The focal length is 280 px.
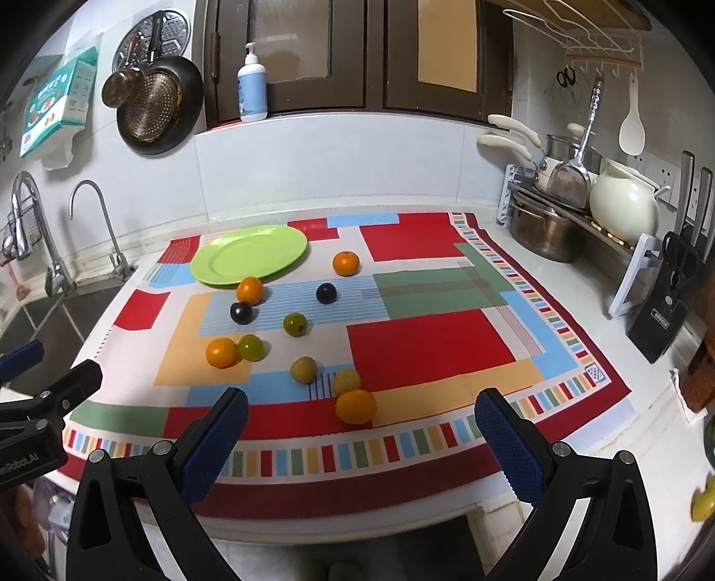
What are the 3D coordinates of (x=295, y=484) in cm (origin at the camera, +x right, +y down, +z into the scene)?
(-5.3, 14.2, 18.3)

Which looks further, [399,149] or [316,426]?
[399,149]

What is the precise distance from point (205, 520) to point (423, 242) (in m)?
0.54

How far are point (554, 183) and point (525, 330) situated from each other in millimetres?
346

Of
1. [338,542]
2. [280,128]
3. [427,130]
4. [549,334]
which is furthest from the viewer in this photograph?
[427,130]

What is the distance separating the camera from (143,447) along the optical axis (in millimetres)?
183

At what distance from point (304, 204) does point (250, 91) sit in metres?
0.28

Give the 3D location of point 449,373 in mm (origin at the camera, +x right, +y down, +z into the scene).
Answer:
(93, 70, 275)

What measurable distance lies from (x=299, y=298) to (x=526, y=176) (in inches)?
24.03

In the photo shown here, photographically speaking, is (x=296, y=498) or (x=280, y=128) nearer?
(x=296, y=498)

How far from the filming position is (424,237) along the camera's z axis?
538 mm

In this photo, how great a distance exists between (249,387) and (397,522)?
7.48 inches

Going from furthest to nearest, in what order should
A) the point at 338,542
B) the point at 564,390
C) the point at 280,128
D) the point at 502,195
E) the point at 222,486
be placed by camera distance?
the point at 502,195 > the point at 280,128 > the point at 564,390 > the point at 222,486 > the point at 338,542

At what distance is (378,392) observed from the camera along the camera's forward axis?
0.846 ft

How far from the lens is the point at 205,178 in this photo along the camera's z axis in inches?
18.72

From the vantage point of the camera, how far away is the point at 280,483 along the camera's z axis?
0.598 feet

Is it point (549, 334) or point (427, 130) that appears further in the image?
point (427, 130)

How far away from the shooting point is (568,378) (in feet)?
0.84

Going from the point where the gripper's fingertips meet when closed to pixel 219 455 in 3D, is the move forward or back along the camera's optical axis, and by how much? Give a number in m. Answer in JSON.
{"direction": "back", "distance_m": 0.055}

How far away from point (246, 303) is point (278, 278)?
0.10 m

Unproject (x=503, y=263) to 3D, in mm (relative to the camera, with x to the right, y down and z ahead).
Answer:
(269, -83, 469)

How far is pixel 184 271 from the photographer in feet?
1.45

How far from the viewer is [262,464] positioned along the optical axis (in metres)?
0.19

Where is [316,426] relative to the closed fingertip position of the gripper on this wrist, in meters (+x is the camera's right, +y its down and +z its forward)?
(-0.041, 0.069, 0.099)

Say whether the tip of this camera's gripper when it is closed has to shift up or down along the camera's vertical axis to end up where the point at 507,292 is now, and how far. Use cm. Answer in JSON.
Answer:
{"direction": "up", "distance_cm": 6.0}

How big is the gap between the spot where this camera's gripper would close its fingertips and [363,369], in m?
0.15

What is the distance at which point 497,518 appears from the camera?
0.15 meters
